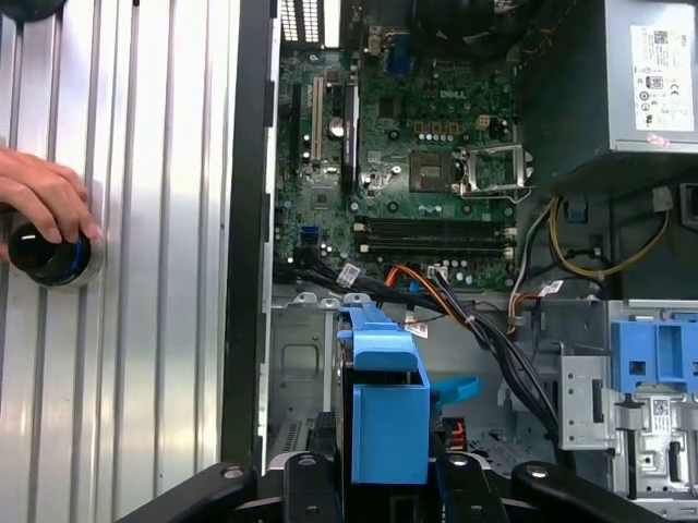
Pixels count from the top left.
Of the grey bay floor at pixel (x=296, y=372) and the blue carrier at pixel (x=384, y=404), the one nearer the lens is the blue carrier.
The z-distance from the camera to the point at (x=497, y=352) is 0.35 metres.
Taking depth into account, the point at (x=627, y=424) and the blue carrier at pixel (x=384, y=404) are 0.25 metres apart.
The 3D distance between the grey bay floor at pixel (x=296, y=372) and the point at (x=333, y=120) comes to 0.25 metres.
